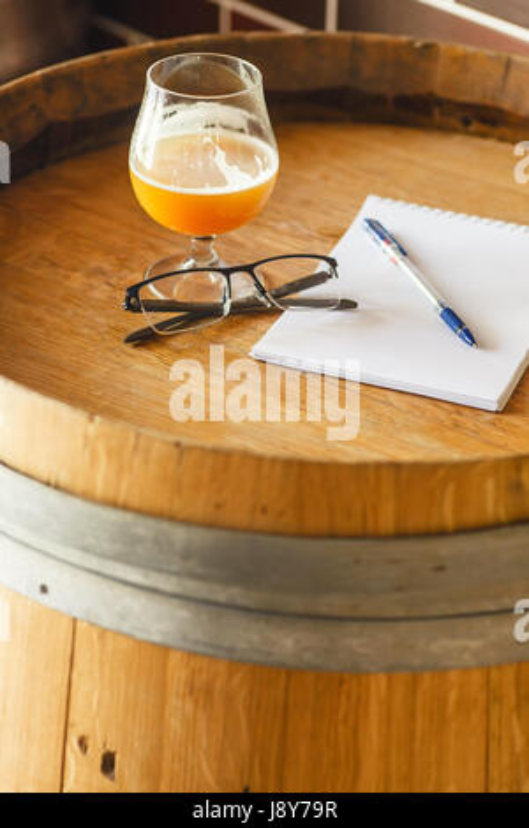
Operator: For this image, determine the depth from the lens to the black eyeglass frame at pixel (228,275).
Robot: Somewhere near 1094 millimetres.
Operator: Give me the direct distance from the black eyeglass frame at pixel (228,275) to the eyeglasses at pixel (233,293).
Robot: About 28 millimetres.
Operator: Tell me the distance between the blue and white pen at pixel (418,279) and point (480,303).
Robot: I get 43 millimetres.
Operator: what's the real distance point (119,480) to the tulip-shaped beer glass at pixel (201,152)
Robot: Straight line: 269 millimetres.
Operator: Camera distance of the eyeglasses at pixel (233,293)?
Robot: That's 1120 millimetres.
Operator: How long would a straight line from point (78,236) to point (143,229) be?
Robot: 46 millimetres or so.
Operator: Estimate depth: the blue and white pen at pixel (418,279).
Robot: I'd estimate 1116 millimetres.
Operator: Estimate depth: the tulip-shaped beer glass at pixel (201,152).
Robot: Close to 1101 millimetres.
